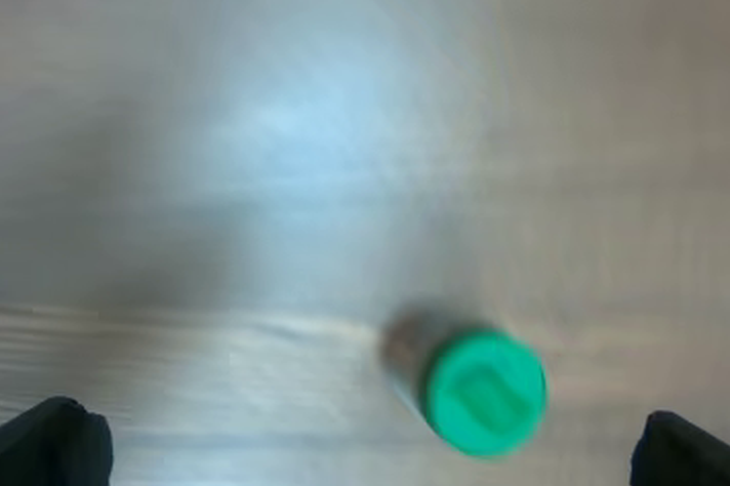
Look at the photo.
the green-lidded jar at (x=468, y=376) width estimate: 0.062 m
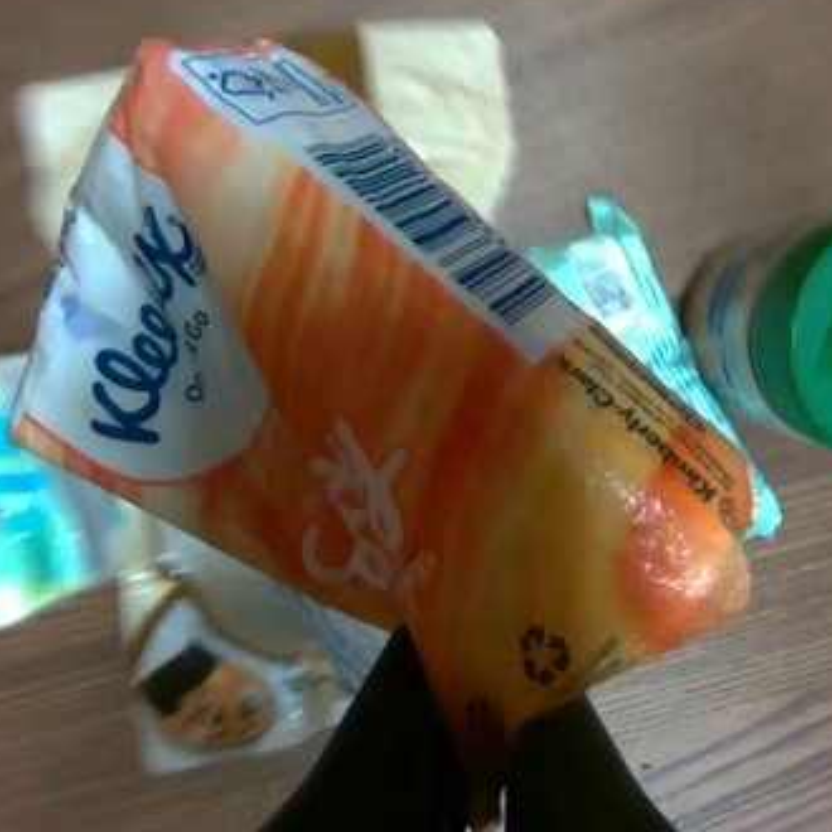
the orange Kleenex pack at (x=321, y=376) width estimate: 0.042 m
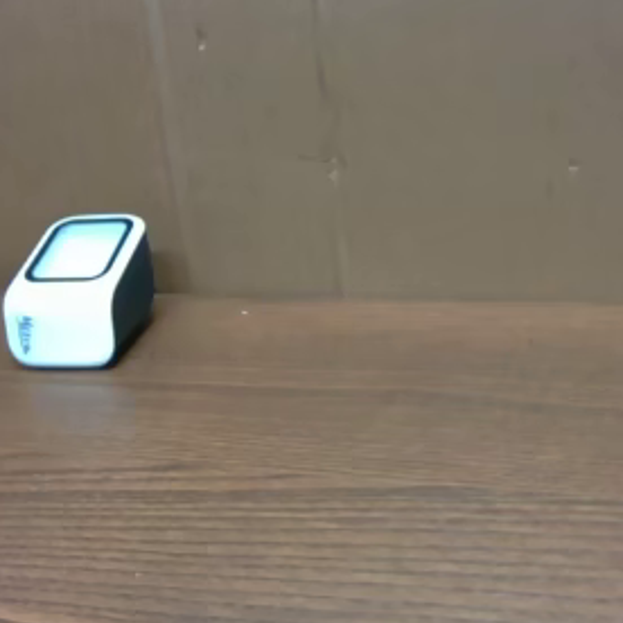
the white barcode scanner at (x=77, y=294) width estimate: 0.111 m
